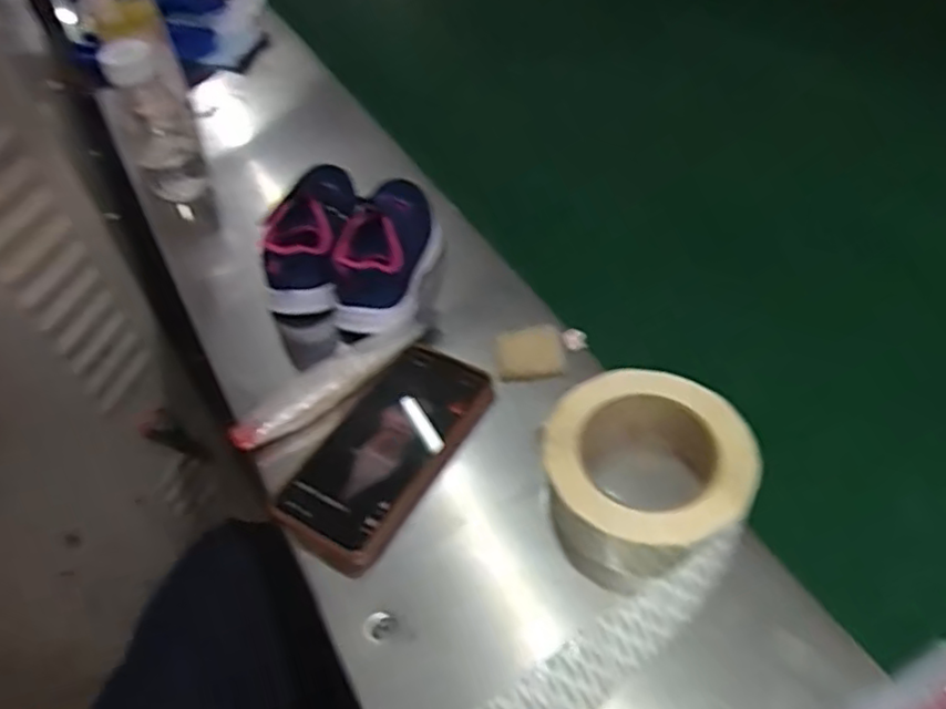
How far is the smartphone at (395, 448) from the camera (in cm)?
48.3
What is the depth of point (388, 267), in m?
0.542
